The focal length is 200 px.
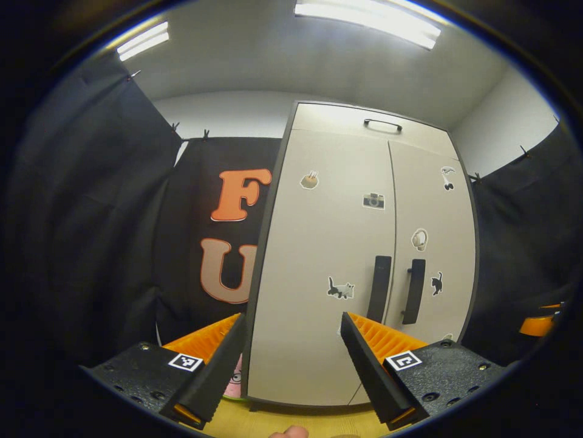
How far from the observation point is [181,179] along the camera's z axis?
916 mm

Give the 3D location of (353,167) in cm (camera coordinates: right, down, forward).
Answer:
(14.2, -13.6, 42.1)

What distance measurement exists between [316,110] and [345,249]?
0.477 m

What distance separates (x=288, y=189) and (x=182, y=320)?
2.940 ft

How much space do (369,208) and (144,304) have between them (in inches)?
37.32

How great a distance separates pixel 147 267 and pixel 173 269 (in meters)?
0.136

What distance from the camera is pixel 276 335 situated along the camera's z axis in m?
0.307

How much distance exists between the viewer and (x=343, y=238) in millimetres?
364

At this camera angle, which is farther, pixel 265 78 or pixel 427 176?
pixel 265 78

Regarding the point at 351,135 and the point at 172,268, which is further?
the point at 172,268

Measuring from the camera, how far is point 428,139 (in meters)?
0.463

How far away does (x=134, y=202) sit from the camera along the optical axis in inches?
24.21

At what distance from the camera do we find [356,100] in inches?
64.60

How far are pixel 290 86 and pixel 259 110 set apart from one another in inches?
19.68

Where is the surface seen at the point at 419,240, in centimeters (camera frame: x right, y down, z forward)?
(27.5, 5.1, 35.0)

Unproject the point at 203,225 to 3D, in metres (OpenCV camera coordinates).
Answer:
(-0.421, 0.033, 0.859)

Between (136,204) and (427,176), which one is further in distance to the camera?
(136,204)

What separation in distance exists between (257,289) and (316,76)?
2.110 m

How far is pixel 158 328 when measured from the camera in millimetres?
617

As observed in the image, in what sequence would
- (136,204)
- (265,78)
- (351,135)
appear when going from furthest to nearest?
(265,78) > (136,204) > (351,135)

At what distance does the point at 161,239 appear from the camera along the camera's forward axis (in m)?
0.764

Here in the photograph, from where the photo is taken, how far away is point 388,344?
0.269 ft

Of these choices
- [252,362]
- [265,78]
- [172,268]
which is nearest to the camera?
[252,362]
